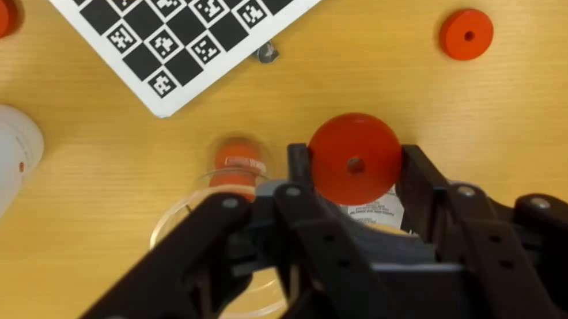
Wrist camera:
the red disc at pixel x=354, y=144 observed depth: 17.0 cm.
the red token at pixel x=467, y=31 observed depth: 30.0 cm.
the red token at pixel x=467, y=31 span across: 3.6 cm.
